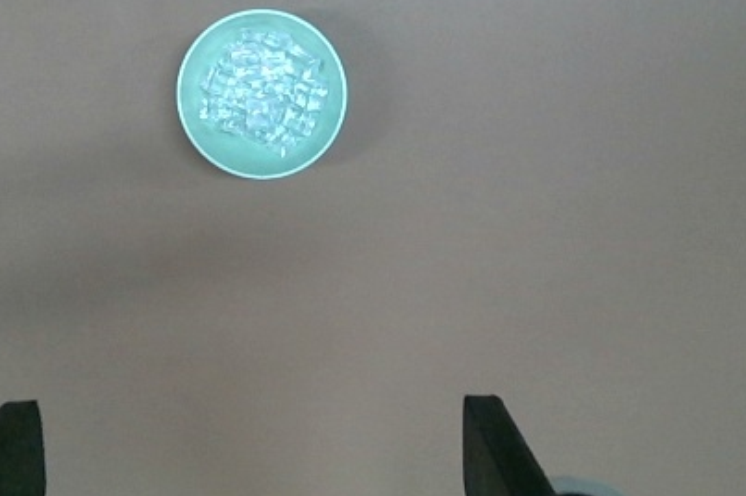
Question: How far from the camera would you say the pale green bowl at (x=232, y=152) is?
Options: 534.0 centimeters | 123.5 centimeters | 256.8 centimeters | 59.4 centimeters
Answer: 59.4 centimeters

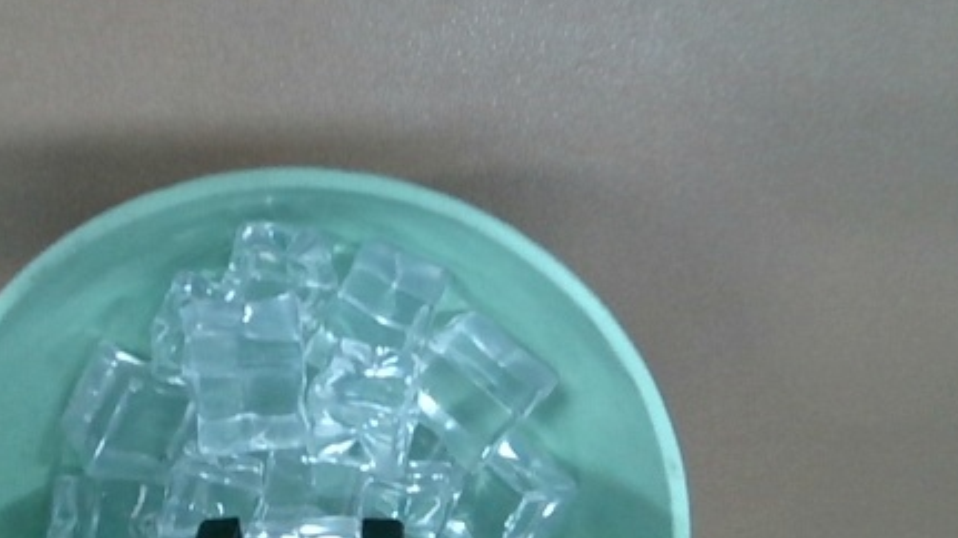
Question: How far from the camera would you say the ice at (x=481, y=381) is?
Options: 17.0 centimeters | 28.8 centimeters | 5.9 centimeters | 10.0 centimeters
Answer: 17.0 centimeters

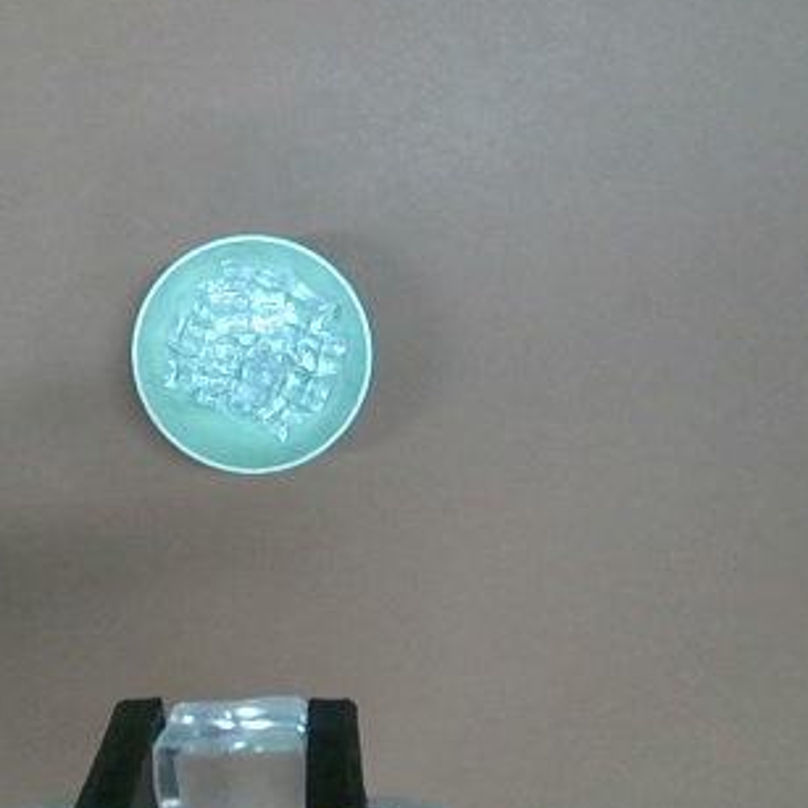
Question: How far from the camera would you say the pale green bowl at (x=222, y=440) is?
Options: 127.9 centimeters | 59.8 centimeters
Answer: 59.8 centimeters

